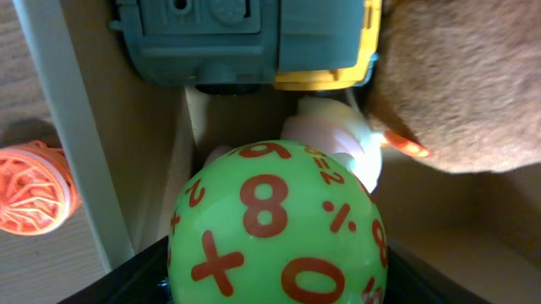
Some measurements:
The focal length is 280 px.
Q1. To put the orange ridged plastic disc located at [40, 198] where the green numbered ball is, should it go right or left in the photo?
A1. right

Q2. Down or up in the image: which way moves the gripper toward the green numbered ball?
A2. up

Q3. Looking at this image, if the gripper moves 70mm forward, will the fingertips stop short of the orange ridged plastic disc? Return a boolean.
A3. false

